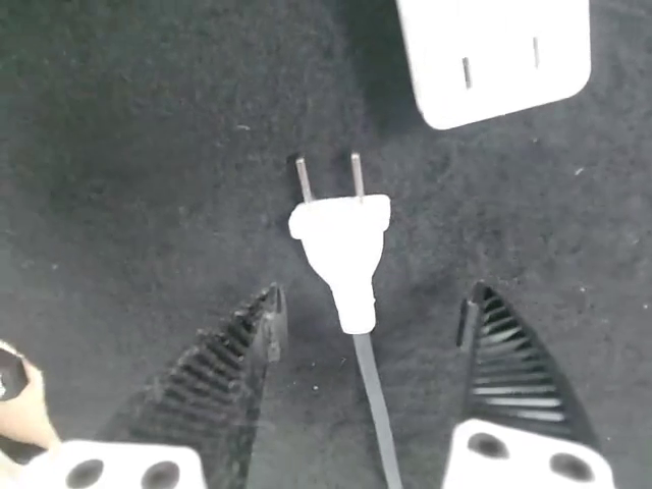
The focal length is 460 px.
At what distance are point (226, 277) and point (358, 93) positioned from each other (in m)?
0.064

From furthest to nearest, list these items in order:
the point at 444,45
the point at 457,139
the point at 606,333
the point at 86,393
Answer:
the point at 86,393, the point at 606,333, the point at 457,139, the point at 444,45

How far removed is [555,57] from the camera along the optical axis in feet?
0.281

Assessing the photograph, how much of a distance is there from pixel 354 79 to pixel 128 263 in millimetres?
82

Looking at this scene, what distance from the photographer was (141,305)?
14.2 cm

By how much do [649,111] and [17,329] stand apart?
7.42 inches

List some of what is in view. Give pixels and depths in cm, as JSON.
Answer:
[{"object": "white outlet socket", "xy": [494, 56], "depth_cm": 8.6}, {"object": "white two-prong plug", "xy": [341, 246], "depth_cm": 11.7}]

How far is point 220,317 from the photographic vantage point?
0.143 meters

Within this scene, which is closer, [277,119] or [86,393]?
[277,119]

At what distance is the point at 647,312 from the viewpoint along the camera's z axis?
0.430ft

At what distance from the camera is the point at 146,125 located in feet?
0.378

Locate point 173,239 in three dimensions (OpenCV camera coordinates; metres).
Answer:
(-0.041, 0.000, 0.131)

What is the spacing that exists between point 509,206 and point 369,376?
2.73 inches

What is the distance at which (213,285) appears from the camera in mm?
137

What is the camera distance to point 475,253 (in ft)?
0.413

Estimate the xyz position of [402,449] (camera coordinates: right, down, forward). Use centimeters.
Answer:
(2.9, 7.5, 16.5)

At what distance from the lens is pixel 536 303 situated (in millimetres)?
132

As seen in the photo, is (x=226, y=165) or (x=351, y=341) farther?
(x=351, y=341)
